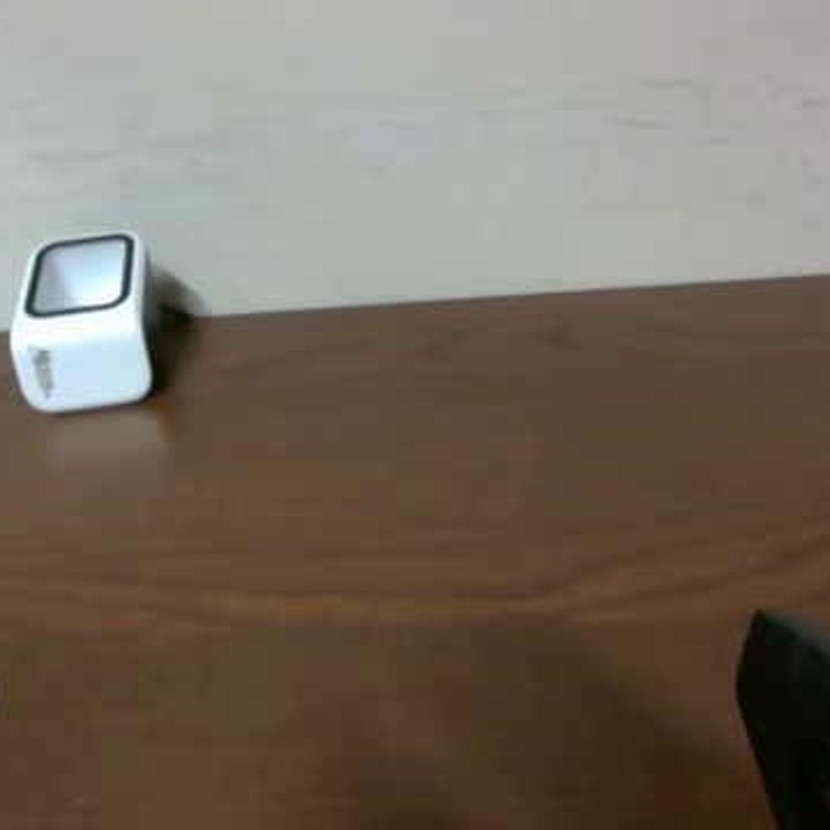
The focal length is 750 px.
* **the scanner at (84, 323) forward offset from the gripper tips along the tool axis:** 38.2 centimetres
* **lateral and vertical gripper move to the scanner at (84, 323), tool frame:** left by 17.4 centimetres, then down by 7.5 centimetres
